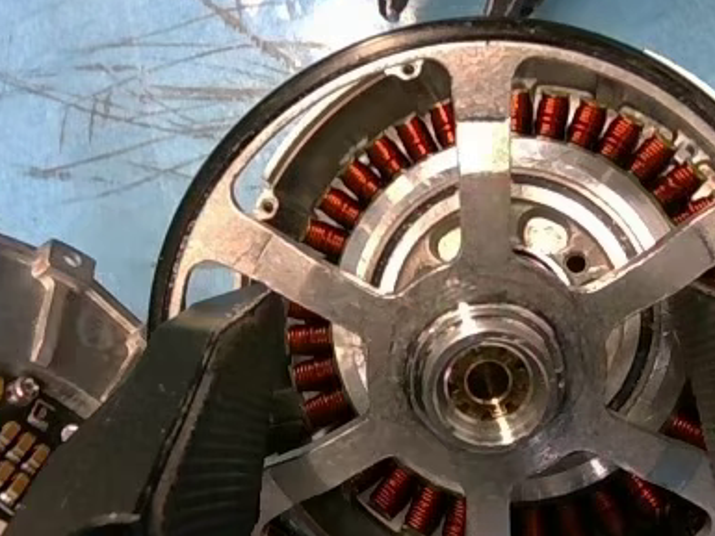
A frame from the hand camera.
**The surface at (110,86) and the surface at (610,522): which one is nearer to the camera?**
surface at (610,522)

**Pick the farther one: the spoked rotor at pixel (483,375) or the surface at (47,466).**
spoked rotor at pixel (483,375)

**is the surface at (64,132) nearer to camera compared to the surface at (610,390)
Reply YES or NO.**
NO

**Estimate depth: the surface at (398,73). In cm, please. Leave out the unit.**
10.2

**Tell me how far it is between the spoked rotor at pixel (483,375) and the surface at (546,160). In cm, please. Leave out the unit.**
3.4

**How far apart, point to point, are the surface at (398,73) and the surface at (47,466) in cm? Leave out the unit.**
6.7

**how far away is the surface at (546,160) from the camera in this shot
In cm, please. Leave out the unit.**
10.5

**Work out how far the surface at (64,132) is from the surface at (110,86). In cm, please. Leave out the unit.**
1.7

